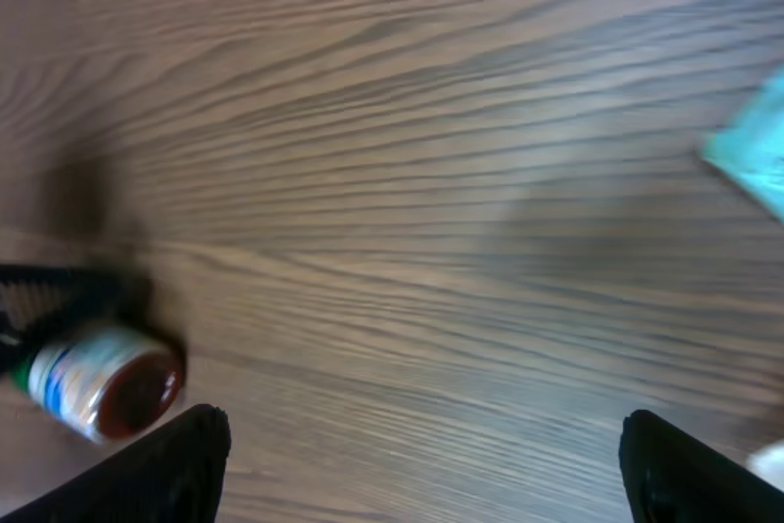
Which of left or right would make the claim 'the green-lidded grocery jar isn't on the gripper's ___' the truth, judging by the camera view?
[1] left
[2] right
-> 2
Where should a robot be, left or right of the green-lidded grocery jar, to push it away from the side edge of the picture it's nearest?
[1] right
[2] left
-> 2
